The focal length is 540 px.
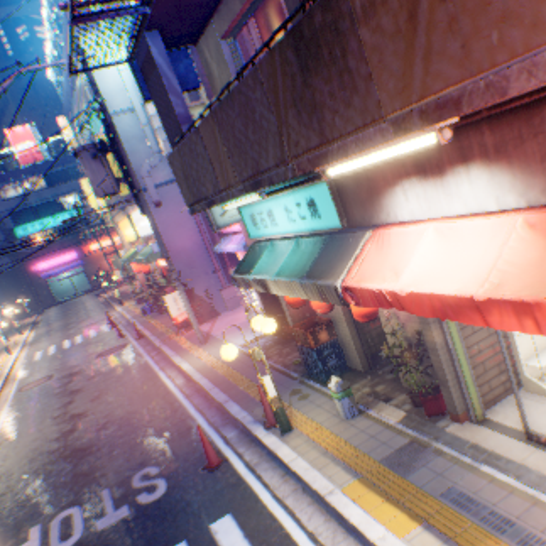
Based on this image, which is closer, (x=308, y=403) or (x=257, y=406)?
(x=308, y=403)

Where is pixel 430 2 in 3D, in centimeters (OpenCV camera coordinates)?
(99, -167, 332)

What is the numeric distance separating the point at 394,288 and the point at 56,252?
6847cm

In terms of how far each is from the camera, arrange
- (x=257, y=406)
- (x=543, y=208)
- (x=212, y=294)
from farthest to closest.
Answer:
1. (x=212, y=294)
2. (x=257, y=406)
3. (x=543, y=208)

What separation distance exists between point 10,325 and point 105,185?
40995mm

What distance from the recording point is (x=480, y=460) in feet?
21.8

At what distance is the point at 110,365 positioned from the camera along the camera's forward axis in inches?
877

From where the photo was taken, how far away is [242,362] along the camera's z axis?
1510 cm

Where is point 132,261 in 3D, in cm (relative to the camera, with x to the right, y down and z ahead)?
(-695, -52, 2883)

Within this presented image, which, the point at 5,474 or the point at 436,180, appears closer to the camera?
the point at 436,180

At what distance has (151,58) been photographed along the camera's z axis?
9982mm

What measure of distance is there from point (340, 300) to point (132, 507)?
567 centimetres

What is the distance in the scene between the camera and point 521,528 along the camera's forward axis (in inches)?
208

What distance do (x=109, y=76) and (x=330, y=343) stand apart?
51.6 ft

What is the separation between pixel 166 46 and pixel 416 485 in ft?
29.6

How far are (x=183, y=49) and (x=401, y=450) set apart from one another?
8.67m

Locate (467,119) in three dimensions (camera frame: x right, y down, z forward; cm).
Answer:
(175, -137, 471)

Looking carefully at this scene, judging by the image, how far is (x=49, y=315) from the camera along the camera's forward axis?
57222 mm

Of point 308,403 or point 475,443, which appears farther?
point 308,403

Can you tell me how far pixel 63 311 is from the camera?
5547 cm

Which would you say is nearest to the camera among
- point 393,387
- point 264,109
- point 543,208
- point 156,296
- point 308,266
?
point 543,208

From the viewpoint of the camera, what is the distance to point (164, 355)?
66.9 ft

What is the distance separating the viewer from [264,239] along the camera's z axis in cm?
1104
